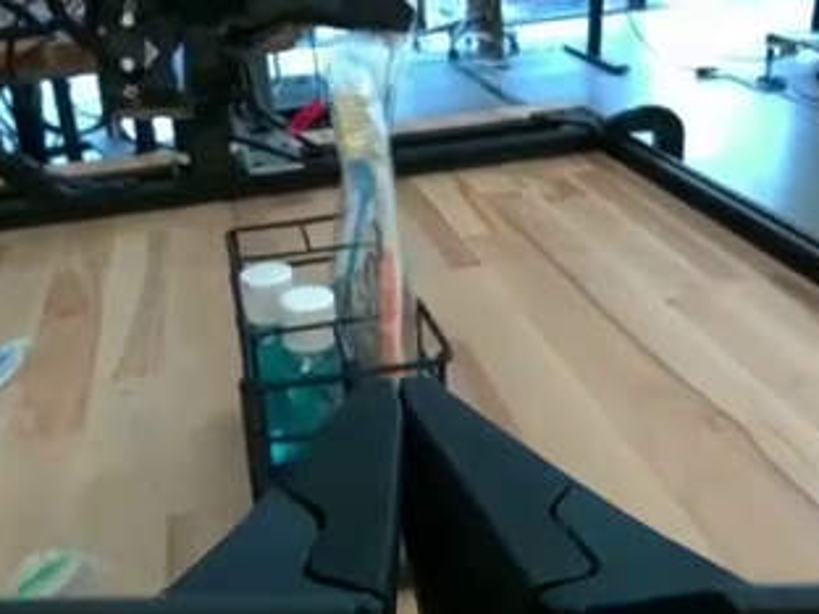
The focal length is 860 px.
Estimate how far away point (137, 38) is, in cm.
38.4
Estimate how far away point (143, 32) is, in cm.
38.5
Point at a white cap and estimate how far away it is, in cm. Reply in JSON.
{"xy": [308, 300], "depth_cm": 34.5}
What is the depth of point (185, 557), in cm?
36.5
